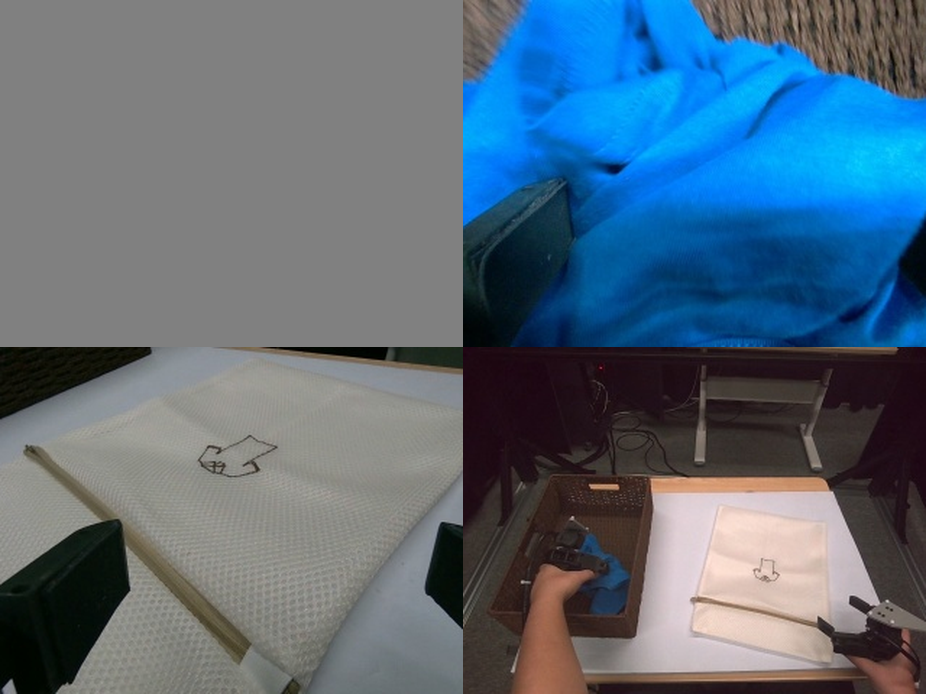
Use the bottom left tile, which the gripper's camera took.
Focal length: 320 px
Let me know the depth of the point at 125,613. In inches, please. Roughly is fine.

7 inches

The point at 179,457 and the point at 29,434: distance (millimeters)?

185 millimeters

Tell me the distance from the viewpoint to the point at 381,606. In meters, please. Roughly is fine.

0.16 meters

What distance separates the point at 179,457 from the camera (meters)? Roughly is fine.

0.27 meters

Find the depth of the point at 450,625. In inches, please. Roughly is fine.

6 inches

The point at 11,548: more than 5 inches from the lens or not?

yes

